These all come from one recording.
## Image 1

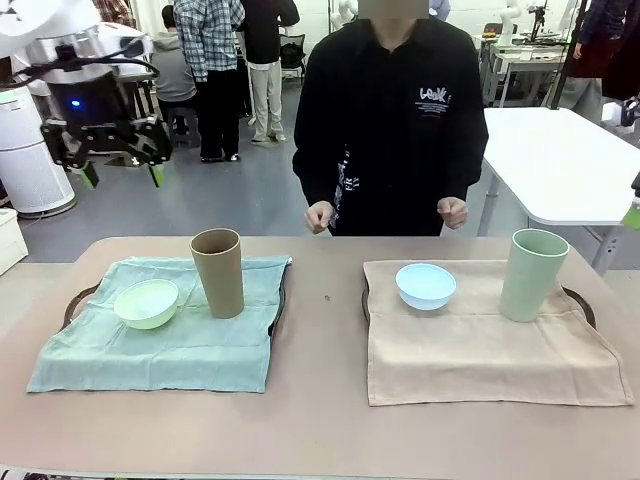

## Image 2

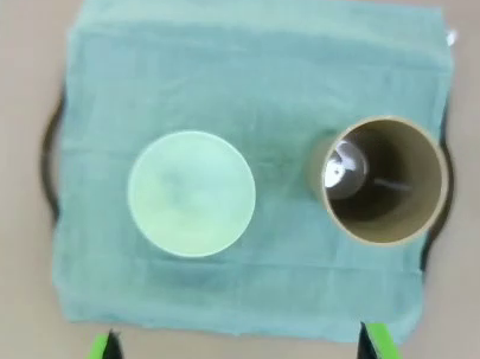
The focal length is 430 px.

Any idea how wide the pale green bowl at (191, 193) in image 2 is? approx. 4.6 in
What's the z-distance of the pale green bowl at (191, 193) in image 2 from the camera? approx. 15.6 in
